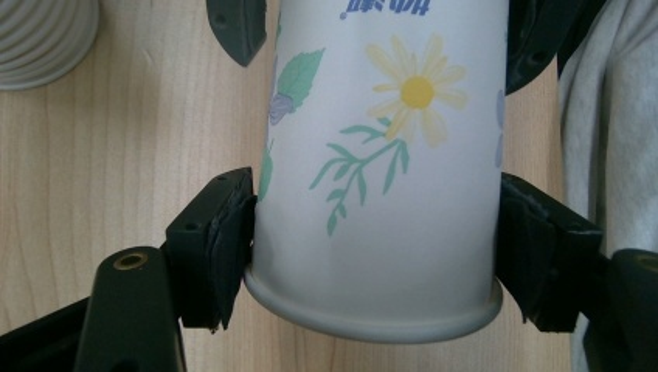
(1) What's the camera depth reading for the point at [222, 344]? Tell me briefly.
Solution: Depth: 5.7 inches.
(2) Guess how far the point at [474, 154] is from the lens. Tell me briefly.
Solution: 2.6 inches from the camera.
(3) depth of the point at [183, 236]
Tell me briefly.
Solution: 2.5 inches, roughly.
